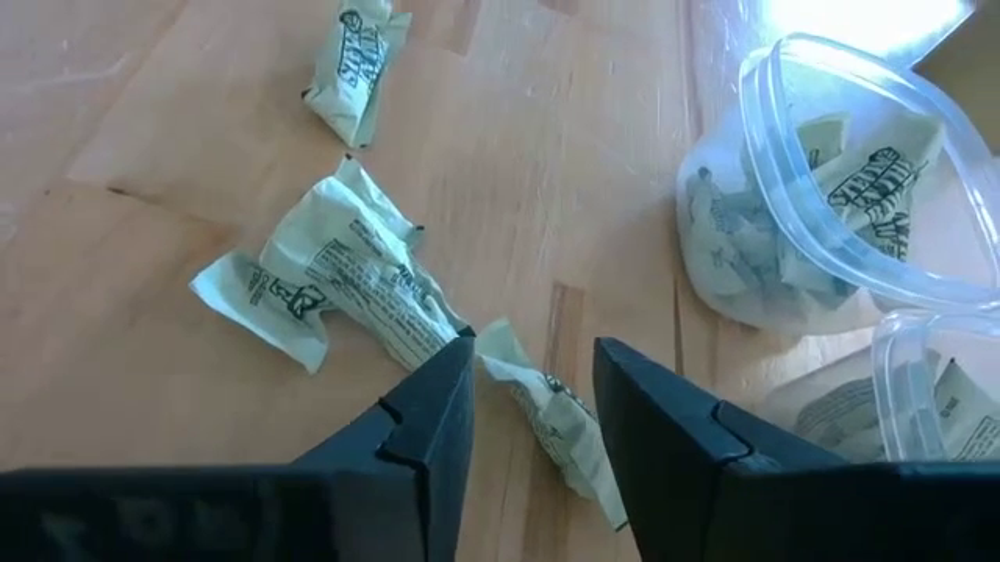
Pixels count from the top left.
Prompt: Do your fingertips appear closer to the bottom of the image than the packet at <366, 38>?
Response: Yes.

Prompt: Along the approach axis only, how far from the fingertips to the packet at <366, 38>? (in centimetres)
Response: 8.3 cm or so.

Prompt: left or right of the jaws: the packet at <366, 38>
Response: Left, that's it.

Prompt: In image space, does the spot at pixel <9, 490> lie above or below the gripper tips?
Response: In the image, the spot at pixel <9, 490> is below the gripper tips.

